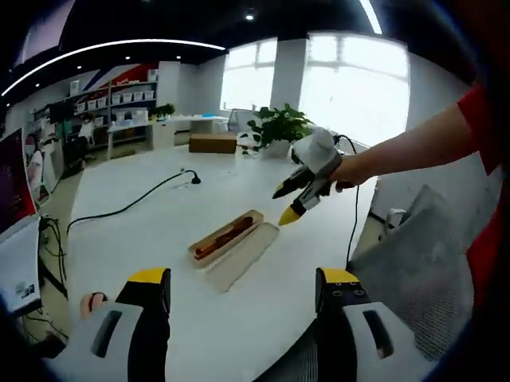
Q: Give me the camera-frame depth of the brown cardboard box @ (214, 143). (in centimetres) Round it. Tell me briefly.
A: The camera is 100 centimetres from the brown cardboard box @ (214, 143).
